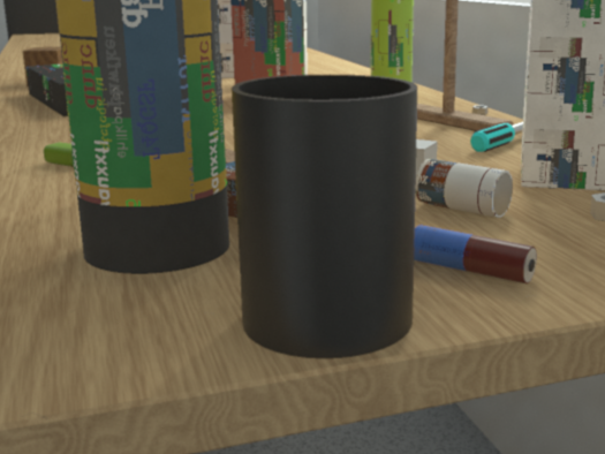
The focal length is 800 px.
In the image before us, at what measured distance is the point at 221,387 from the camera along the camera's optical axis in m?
0.336

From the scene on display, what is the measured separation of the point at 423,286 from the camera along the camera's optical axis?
1.416ft

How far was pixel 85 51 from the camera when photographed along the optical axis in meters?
0.426

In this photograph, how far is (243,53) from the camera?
3.396ft

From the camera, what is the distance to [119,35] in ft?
1.372

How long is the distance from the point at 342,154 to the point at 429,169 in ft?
0.800

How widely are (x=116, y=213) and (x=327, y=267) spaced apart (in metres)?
0.159

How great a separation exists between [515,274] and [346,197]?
0.453 ft

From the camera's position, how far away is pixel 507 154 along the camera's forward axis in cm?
72.2

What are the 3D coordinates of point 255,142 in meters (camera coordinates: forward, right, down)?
(0.338, -0.020, -0.036)

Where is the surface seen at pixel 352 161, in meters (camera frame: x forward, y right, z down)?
(0.329, 0.021, -0.027)

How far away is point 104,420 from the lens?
32.4 centimetres

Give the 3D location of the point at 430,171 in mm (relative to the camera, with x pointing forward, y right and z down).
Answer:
(558, 90, -39)

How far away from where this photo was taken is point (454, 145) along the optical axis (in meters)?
0.762

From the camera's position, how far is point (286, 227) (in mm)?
341

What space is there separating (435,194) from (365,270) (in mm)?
224
